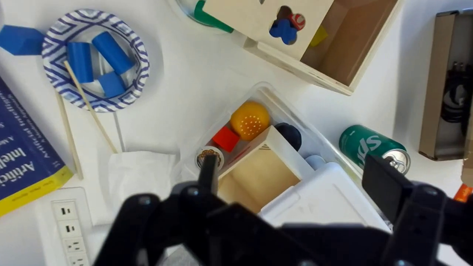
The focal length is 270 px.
Is the red block at (x=225, y=137)'s width under 2.6 centimetres?
Answer:
Nope
Based on this photo, what's the distance between the orange bun at (x=250, y=119) and the red block at (x=225, y=137), in cm? Reply in plain English.
Answer:
They're about 5.2 centimetres apart.
